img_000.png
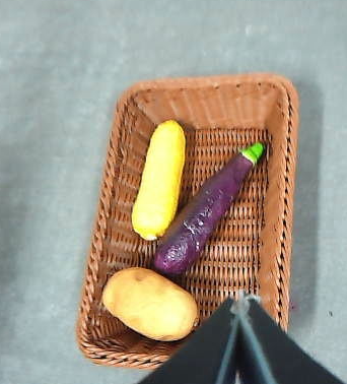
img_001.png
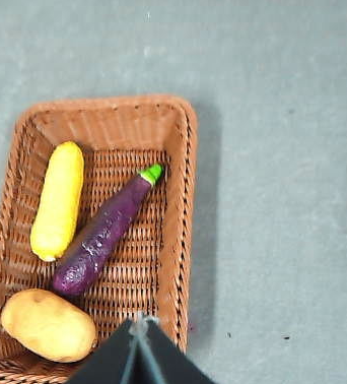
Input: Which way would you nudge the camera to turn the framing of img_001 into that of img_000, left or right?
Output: Left
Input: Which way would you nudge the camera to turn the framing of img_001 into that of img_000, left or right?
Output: Left
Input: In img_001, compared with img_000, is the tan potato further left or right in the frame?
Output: Left
